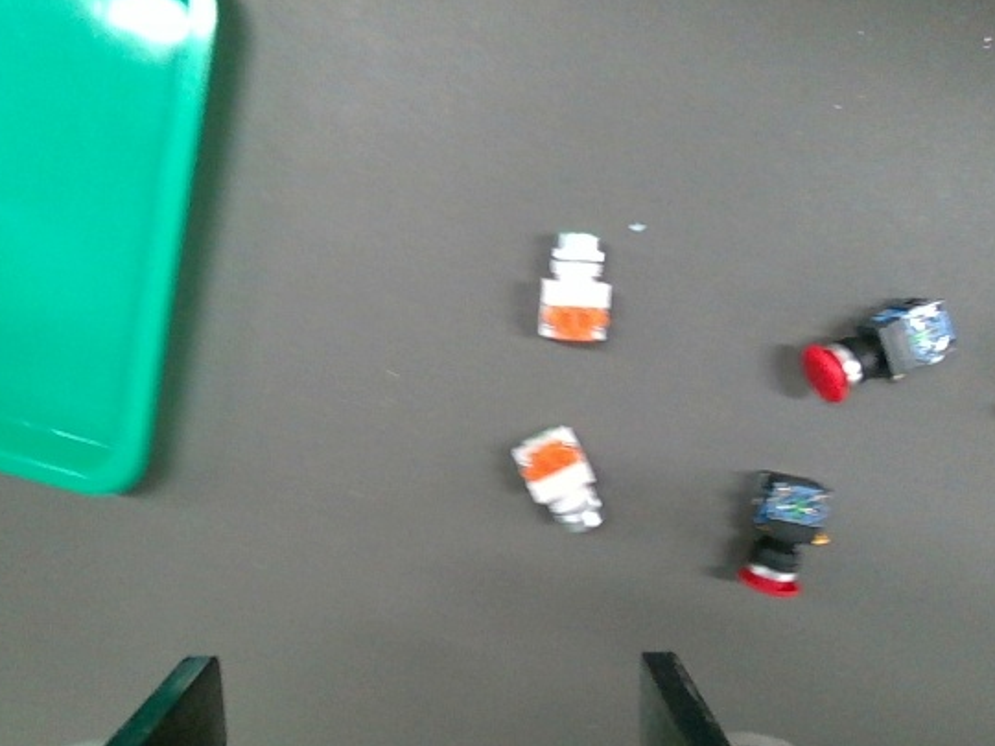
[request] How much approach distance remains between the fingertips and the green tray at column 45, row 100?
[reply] It's 28 centimeters.
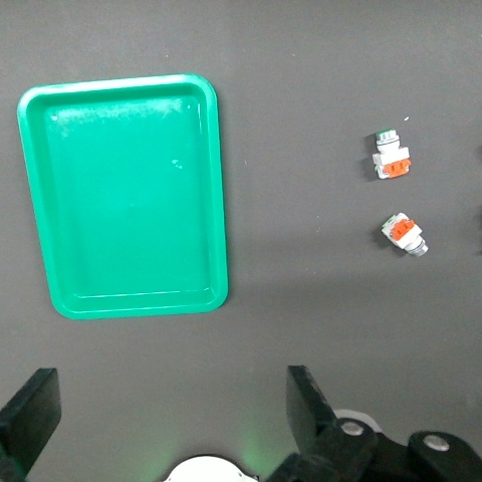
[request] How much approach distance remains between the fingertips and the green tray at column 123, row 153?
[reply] It's 40 centimeters.
